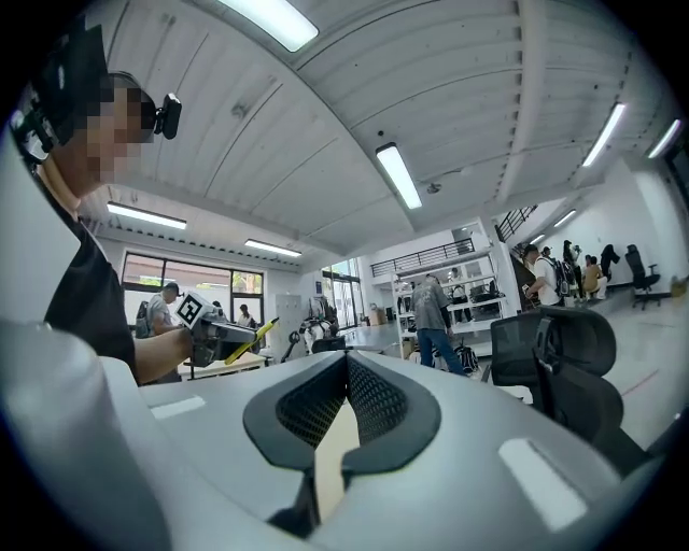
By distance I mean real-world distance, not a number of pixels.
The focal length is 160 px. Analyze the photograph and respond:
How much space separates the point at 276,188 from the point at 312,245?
1.627 meters

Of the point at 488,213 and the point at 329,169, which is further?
the point at 488,213

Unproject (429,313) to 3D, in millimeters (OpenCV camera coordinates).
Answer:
(1023, 507, 1842)

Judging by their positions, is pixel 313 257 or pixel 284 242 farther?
pixel 313 257

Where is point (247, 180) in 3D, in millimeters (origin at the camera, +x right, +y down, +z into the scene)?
(-1238, -1158, 1686)

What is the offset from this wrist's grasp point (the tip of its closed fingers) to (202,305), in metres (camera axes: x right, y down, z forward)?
(-0.297, 0.016, 0.170)

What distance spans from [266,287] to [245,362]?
120.62 inches

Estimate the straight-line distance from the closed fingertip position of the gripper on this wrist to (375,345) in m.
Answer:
4.414

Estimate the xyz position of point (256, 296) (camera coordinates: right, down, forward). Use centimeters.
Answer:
(-260.3, 69.6, 436.1)

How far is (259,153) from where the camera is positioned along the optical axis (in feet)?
4.515

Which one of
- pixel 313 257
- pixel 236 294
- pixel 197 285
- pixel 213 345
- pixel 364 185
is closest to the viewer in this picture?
pixel 213 345

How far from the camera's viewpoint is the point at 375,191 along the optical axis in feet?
7.418

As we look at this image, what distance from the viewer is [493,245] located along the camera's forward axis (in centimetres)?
219.4

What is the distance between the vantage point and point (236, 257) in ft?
12.343

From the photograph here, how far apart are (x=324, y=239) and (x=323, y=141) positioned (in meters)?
2.409

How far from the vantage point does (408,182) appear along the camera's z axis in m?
1.615

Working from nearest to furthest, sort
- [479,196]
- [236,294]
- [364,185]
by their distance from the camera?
[364,185] → [479,196] → [236,294]

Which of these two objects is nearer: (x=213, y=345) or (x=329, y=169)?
(x=213, y=345)

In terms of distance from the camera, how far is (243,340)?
0.294 metres

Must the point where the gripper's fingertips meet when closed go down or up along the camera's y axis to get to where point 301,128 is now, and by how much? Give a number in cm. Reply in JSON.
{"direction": "up", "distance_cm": 142.0}

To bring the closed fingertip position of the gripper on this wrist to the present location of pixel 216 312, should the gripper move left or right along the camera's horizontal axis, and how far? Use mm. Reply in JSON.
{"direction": "left", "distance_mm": 301}

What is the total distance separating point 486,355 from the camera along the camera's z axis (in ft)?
7.292

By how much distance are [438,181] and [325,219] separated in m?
2.001

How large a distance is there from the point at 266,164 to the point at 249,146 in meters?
0.286

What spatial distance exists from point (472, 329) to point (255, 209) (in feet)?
13.323

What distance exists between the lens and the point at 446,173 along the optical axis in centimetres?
178.5

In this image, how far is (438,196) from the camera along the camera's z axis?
2468 millimetres
